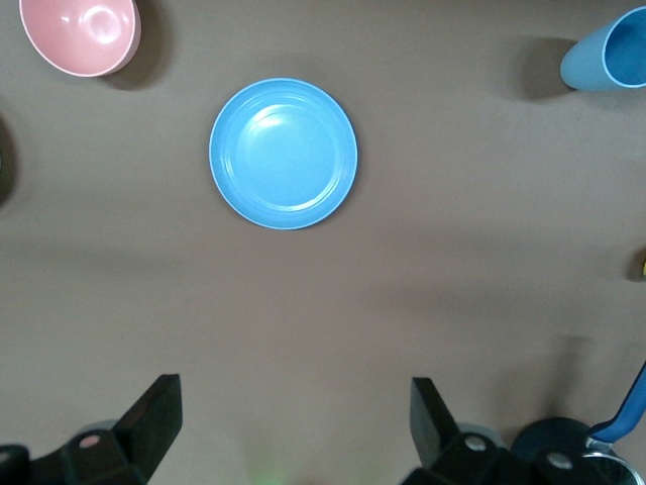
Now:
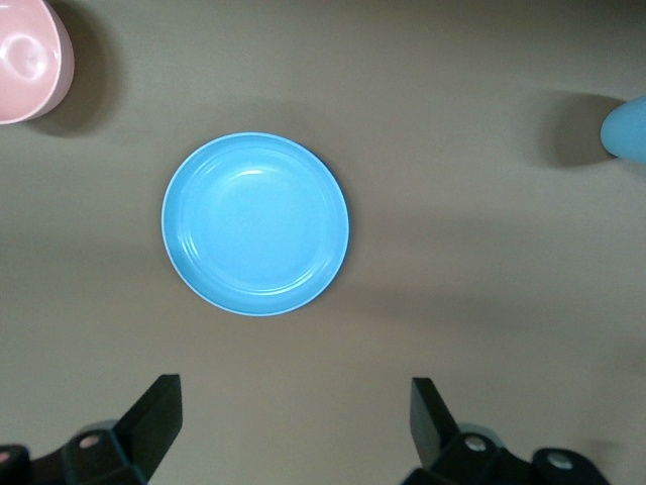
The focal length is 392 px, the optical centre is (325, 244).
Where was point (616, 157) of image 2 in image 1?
[574, 89]
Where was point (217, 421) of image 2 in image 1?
[254, 326]
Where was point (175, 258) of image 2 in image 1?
[219, 183]
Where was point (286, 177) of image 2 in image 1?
[306, 115]
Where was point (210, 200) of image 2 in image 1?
[246, 136]
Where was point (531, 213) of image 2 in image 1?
[506, 139]
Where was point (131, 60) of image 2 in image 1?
[182, 25]
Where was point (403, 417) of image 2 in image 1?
[407, 319]
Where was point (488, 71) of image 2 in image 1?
[465, 21]
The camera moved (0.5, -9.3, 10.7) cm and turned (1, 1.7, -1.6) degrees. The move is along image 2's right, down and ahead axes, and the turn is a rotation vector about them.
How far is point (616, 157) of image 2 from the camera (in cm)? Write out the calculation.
Match in image 1: (574, 89)
Lens distortion: small
With the camera's turn undone = (574, 89) rotated by (-1, -1.7, 1.6) degrees = (560, 106)
Disparity in x = 560 - 616 = -56 px
Pixels from centre = 560 - 325 = 235 px
Depth = (focal length · move right - pixels from centre · move ahead) / disparity = (392 · 0.5 - 235 · 10.7) / (-56) = (196 - 2514.5) / (-56) = -2318.5 / (-56) = 41.4 cm
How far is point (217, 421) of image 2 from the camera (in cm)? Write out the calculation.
Match in image 1: (254, 326)
Lens distortion: small
With the camera's turn undone = (254, 326) rotated by (-1, -1.7, 1.6) degrees = (239, 331)
Disparity in y = 331 - 421 = -90 px
Pixels from centre = 331 - 244 = 87 px
Depth = (focal length · move down - pixels from centre · move ahead) / disparity = (392 · (-9.3) - 87 · 10.7) / (-90) = (-3645.6 - 930.9) / (-90) = -4576.5 / (-90) = 50.9 cm
